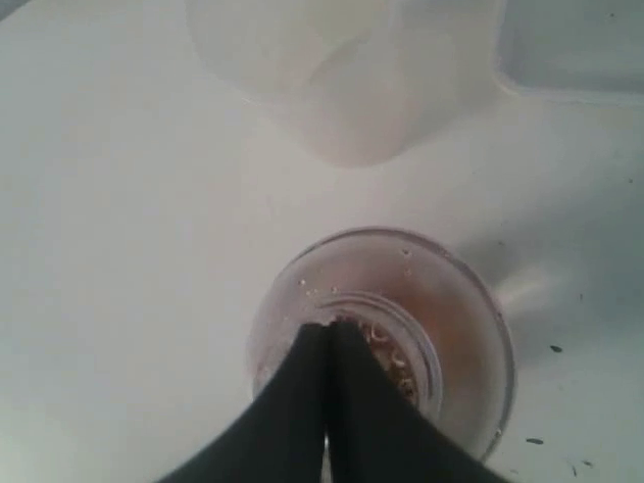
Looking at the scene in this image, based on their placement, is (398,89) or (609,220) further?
(398,89)

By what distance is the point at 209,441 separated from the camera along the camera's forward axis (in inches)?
13.86

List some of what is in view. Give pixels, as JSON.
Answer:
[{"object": "cap", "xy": [460, 322]}]

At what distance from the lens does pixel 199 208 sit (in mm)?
380

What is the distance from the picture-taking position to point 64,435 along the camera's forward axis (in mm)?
383

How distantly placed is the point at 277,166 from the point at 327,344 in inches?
10.83

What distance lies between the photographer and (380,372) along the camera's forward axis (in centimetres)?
9.3

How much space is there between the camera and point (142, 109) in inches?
16.14

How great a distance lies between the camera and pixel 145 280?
1.261 feet

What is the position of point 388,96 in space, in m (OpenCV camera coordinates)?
(0.046, -0.101, 0.346)

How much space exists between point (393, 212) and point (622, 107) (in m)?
0.150

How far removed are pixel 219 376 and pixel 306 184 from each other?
147 mm

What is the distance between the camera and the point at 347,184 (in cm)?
34.8

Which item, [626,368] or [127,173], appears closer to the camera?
[626,368]

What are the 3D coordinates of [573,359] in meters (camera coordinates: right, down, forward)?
(0.143, 0.067, 0.293)

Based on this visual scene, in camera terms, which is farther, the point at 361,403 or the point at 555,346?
the point at 555,346

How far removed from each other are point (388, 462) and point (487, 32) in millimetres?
331

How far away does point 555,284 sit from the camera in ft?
0.987
